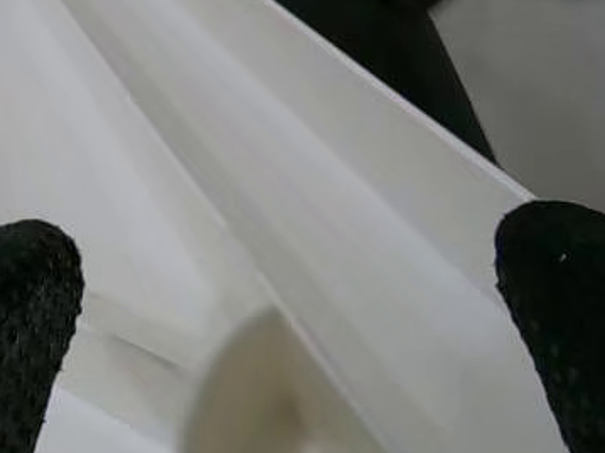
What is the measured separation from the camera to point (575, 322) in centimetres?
8.3

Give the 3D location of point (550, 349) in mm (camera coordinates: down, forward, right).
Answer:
(15, 90, 31)

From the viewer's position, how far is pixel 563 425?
8.9cm

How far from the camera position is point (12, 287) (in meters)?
0.08

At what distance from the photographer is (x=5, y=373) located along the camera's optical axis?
74mm

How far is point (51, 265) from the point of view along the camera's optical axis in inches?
3.55

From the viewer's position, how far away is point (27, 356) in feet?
0.27

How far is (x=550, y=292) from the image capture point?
0.292 feet

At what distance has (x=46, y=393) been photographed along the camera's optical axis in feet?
0.29

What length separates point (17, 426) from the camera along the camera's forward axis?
0.08 metres
